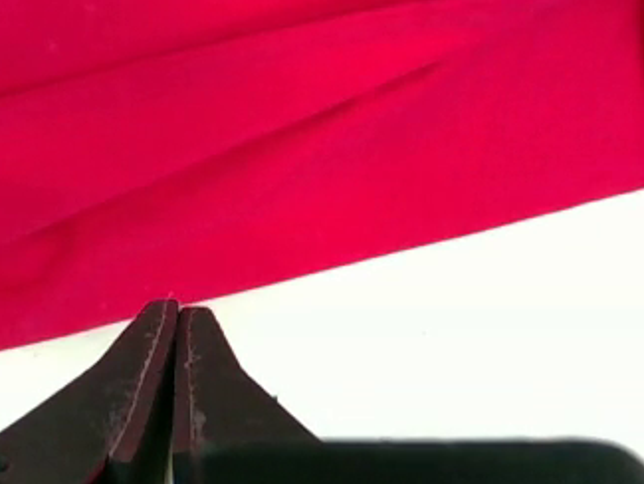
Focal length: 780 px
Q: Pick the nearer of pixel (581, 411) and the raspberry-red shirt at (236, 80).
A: The raspberry-red shirt at (236, 80).
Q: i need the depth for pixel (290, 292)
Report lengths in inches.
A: 12.9 inches.
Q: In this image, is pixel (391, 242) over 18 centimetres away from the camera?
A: Yes.
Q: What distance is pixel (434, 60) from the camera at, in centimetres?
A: 30.5 centimetres.
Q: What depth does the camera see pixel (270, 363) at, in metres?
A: 0.334 metres.
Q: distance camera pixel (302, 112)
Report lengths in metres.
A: 0.291 metres.
